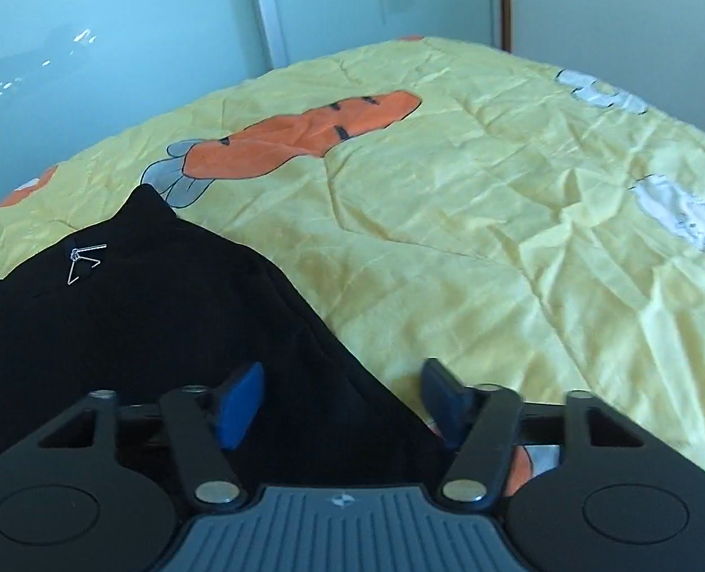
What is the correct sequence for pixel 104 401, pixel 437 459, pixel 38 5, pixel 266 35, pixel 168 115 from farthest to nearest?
pixel 266 35 → pixel 38 5 → pixel 168 115 → pixel 437 459 → pixel 104 401

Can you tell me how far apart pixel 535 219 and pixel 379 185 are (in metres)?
0.09

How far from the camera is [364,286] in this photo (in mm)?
192

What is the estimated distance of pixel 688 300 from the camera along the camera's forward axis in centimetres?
16.1

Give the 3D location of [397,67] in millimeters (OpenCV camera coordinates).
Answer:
(49, -235, 409)

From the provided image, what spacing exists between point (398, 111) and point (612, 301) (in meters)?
0.23

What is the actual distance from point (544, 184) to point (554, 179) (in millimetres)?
11

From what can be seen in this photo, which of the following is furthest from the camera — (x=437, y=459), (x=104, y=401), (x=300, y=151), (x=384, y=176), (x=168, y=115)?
(x=168, y=115)

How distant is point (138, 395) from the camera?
14.2cm

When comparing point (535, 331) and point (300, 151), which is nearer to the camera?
point (535, 331)

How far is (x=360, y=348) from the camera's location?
0.17m

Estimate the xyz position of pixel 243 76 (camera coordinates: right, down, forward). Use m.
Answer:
(-0.227, -0.439, 0.785)

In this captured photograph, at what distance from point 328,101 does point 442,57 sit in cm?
17.7

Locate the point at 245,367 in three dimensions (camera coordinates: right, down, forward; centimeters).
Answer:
(-3.4, 2.7, 13.2)

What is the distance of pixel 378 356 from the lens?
0.543 ft

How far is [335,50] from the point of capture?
83.6cm

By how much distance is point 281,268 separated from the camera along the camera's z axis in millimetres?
205

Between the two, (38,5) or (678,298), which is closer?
(678,298)

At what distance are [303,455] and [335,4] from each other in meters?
0.92

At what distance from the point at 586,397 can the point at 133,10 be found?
849 mm

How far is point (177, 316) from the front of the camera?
17.4 centimetres

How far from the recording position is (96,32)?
0.55 meters

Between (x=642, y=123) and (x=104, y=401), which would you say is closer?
(x=104, y=401)
